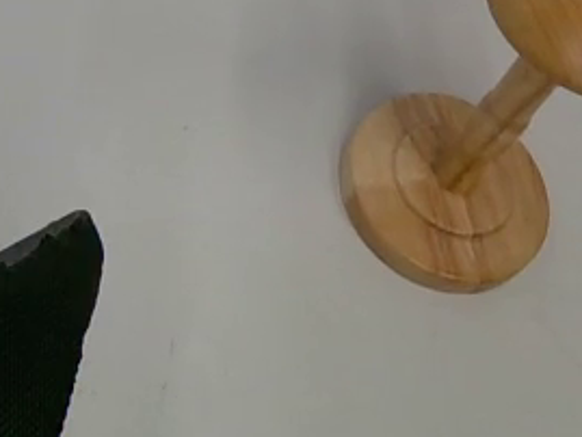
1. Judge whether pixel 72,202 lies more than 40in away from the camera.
No
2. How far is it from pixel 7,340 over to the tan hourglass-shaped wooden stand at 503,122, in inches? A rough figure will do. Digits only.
17
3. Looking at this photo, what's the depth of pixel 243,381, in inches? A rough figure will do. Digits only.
20
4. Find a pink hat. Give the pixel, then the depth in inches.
No pink hat in this image
